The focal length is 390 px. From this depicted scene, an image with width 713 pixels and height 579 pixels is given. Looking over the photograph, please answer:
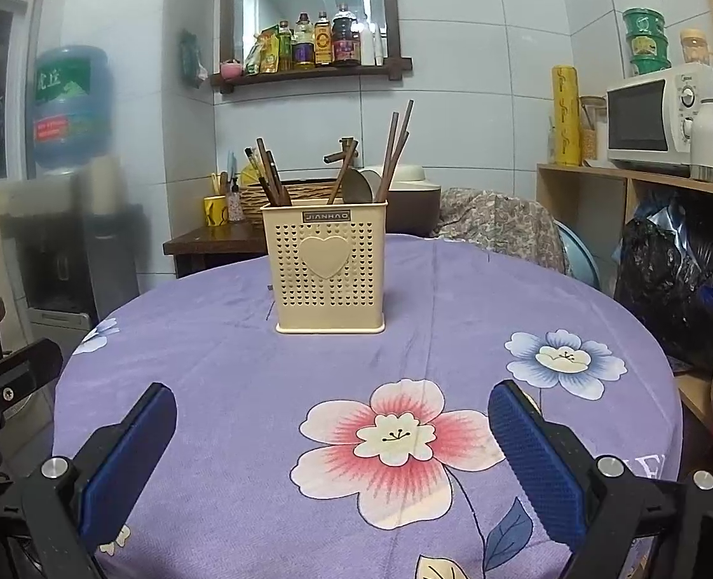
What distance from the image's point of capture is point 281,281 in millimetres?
454

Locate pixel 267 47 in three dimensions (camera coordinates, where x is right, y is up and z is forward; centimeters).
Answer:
(-32.2, 89.9, 122.8)

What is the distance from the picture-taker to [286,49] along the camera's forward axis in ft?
4.051

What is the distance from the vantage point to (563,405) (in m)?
0.306

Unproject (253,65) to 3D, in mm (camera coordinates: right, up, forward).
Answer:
(-371, 828, 1241)

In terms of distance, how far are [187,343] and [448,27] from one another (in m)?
1.453

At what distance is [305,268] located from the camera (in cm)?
44.8

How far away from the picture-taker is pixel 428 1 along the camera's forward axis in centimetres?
120.3

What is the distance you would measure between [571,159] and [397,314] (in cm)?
106.6

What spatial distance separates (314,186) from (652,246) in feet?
2.888

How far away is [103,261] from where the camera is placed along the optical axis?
999 millimetres

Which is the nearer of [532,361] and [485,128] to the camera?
[532,361]

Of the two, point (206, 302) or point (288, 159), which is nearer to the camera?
point (206, 302)

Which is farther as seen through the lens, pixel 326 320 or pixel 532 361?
pixel 326 320

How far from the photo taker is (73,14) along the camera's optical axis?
889 millimetres

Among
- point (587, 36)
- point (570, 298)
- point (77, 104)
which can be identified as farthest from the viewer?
point (587, 36)

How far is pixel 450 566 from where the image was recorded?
0.173m

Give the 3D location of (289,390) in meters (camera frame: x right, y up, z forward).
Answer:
(-0.062, -0.096, 0.356)

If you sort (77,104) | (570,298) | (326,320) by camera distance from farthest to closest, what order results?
(77,104), (570,298), (326,320)

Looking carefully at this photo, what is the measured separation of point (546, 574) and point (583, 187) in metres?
1.525

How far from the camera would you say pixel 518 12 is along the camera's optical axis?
118.1 centimetres

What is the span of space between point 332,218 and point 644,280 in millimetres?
687

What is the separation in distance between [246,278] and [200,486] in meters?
0.479
